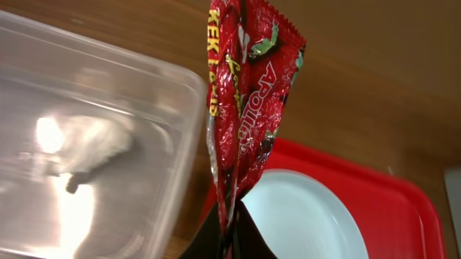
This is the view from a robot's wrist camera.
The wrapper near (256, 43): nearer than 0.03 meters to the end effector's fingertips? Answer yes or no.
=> No.
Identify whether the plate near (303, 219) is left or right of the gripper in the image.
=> Right.
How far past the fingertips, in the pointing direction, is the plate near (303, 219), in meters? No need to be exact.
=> 0.12 meters.
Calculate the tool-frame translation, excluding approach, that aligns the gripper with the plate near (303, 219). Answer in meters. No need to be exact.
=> Right by 0.08 meters, then down by 0.13 meters.
